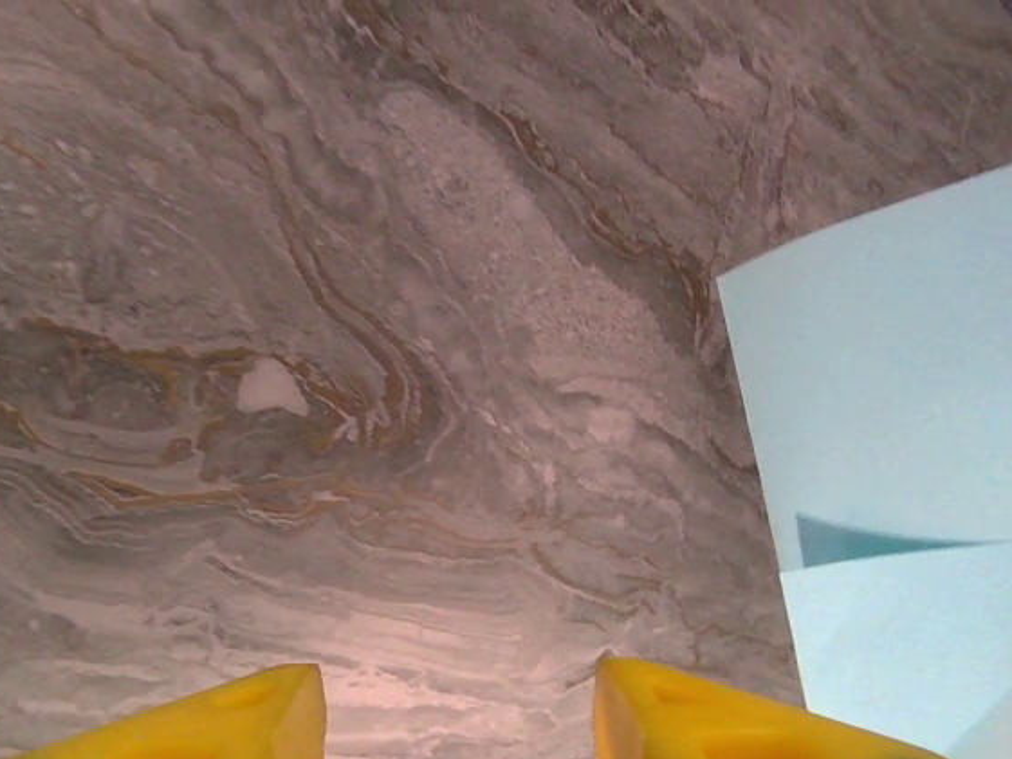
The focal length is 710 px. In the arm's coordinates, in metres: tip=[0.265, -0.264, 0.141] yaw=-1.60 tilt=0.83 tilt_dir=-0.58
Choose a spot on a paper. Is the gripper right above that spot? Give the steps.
Paper: at (872, 329)
Going straight down, the gripper lands at: (236, 649)
Error right in the picture ≈ 0.168 m
Error up in the picture ≈ 0.095 m
Picture right, in the arm's axes = (cos(yaw), sin(yaw)) = (cos(-1.60), sin(-1.60)) = (-0.029, -1.000)
Picture up, in the arm's axes = (-sin(yaw), cos(yaw)) = (1.000, -0.029)
Move = error right × picture right + error up × picture up = 0.168 × (-0.029, -1.000) + 0.095 × (1.000, -0.029) = (0.090, -0.171) m
Target = tip + move = (0.265, -0.264) + (0.090, -0.171) = (0.355, -0.435) m
Distance to move = √(0.090² + (-0.171)²) = 0.193 m
Lined up (within 0.02 m)? 0.193 ≥ 0.02, so no
